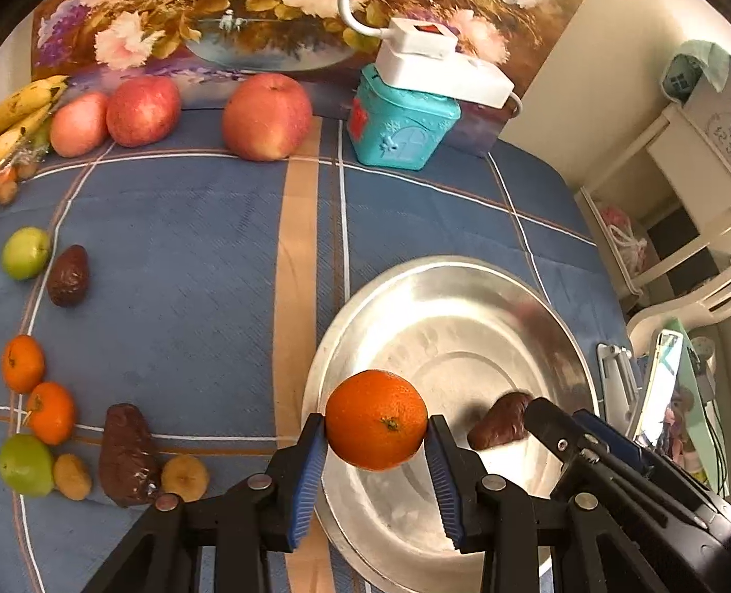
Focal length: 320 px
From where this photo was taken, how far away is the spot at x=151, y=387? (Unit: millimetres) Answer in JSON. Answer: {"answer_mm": 142}
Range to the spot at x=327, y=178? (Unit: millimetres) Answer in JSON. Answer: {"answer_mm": 244}
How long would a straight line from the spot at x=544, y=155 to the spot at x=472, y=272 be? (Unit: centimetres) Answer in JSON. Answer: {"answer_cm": 37.6}
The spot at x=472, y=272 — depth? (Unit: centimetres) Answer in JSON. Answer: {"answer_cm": 21.0}
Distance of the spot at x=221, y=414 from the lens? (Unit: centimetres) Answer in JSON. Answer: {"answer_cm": 14.9}
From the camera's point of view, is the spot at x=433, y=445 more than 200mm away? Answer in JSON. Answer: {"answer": false}
